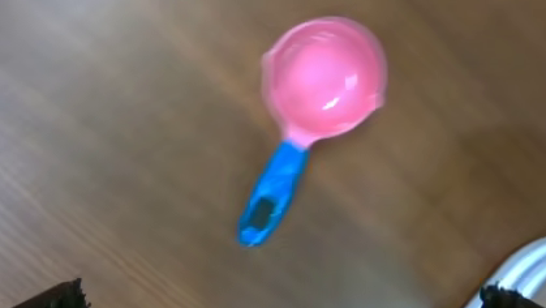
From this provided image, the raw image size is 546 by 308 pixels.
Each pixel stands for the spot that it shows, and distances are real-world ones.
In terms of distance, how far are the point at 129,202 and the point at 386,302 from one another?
0.697 ft

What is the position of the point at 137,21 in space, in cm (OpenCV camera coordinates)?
(-8.5, -8.4, 27.2)

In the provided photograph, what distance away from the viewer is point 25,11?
260 millimetres

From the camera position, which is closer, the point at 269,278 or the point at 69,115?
the point at 69,115

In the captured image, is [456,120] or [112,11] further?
[456,120]

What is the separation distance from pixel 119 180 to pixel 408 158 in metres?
0.209

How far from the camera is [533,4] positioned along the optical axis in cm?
32.0

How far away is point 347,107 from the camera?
11.20 inches

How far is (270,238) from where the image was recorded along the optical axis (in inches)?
12.19

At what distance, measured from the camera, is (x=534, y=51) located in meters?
0.326

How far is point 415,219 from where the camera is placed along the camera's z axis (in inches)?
12.95

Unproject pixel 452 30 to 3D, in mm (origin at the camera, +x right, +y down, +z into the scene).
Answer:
(135, -92, 311)

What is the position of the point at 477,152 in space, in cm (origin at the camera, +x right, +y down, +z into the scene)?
(16.4, -0.2, 33.0)

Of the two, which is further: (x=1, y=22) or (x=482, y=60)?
(x=482, y=60)

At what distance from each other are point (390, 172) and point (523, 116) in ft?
0.403

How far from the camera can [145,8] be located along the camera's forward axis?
272mm

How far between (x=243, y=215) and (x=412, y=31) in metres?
0.181

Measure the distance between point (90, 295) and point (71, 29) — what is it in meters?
0.176

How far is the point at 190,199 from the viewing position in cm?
29.5

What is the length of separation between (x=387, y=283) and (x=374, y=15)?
0.678 ft

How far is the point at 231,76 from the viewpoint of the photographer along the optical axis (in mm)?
287
